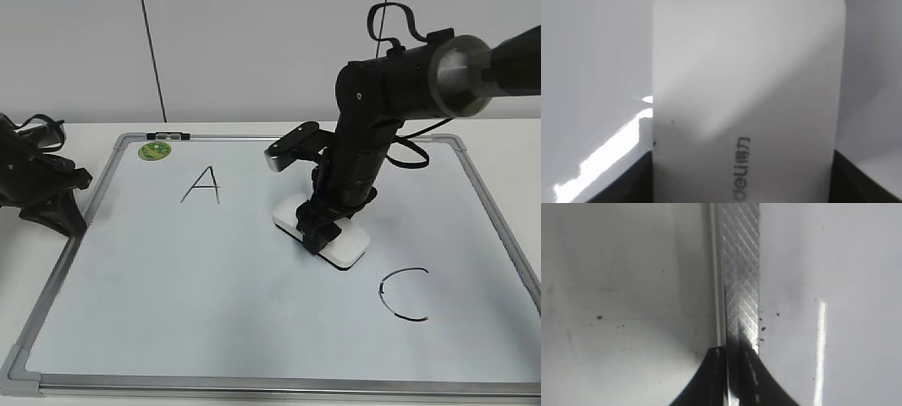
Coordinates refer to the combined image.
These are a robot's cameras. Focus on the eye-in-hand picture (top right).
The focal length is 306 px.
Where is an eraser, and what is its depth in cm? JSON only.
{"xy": [744, 92], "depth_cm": 9.8}
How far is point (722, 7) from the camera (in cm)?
9.5
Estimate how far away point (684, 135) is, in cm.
10.0
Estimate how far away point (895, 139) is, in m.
0.14
